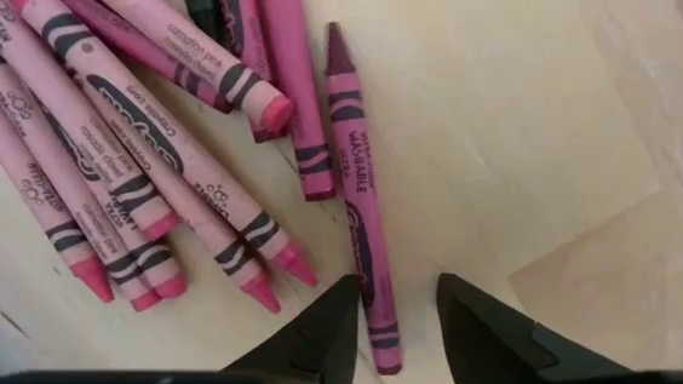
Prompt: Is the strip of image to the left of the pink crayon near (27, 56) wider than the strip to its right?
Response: no

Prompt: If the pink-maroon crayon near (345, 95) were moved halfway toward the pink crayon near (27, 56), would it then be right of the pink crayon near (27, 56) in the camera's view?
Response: yes

